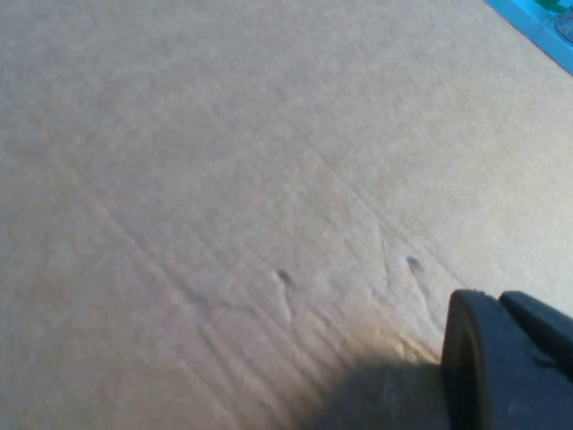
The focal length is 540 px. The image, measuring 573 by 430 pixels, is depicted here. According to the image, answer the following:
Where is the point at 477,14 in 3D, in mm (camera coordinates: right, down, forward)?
(89, -93, 246)

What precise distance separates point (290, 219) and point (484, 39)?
15.2cm

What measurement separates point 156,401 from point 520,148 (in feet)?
0.52

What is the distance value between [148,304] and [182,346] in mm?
11

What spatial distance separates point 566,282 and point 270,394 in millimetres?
106

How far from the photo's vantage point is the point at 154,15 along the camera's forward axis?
15.7 centimetres

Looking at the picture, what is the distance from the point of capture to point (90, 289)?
10.5 cm

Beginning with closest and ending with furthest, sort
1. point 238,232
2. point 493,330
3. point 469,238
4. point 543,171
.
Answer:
point 493,330 → point 238,232 → point 469,238 → point 543,171

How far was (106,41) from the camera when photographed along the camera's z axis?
0.14 meters

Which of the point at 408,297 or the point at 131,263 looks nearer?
the point at 131,263

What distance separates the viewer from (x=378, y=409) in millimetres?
116

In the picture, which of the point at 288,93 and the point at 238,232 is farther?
the point at 288,93

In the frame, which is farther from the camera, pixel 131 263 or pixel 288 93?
pixel 288 93

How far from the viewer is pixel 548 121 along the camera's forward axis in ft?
0.71

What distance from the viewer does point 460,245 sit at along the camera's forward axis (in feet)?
0.51

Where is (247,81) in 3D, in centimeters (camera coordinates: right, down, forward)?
(-1.0, -4.1, 15.7)

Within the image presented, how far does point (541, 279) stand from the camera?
0.16m

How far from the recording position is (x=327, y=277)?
0.13 metres

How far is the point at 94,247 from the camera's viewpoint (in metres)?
0.11

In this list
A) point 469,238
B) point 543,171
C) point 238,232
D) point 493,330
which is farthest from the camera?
point 543,171

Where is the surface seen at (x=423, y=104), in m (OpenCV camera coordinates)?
(0.049, -0.041, 0.187)

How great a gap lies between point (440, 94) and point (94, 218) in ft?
0.44

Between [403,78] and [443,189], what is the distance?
4.8cm
